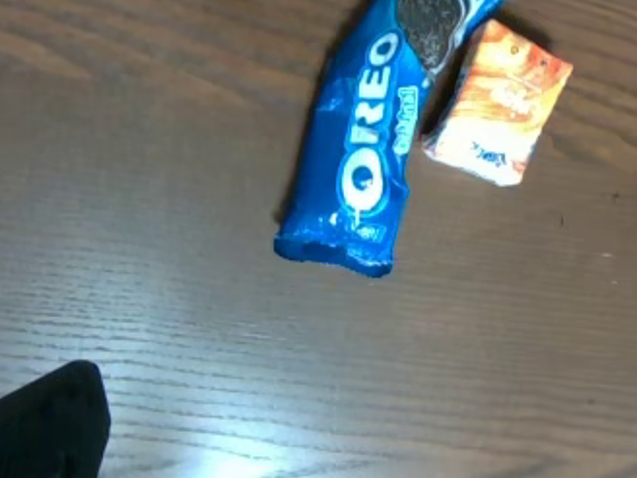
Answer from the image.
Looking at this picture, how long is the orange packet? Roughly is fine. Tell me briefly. At full length, the orange packet measures close to 71 mm.
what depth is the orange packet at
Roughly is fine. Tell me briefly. The camera sees the orange packet at a depth of 316 mm.
